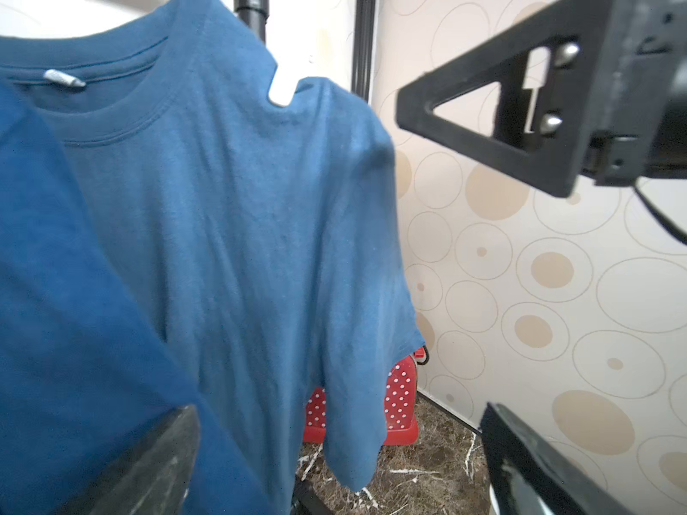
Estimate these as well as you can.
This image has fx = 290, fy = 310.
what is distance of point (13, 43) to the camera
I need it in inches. The camera is 7.4 inches from point (13, 43).
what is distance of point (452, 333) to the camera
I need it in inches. The camera is 25.2 inches from point (452, 333).
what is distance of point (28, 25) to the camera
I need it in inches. The camera is 11.8 inches from point (28, 25).
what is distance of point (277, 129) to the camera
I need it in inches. The camera is 7.5 inches from point (277, 129).
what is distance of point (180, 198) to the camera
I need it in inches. The camera is 8.2 inches from point (180, 198).
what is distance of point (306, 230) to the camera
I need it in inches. The camera is 8.2 inches from point (306, 230).
